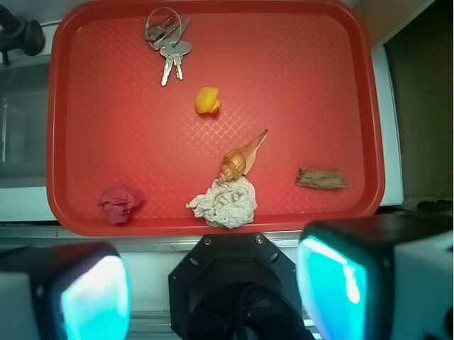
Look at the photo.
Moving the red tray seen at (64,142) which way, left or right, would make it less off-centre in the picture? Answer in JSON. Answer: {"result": "right"}
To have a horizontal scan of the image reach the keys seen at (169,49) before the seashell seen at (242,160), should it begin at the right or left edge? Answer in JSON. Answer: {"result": "left"}
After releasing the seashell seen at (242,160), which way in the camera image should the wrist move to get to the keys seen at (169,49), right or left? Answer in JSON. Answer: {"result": "left"}
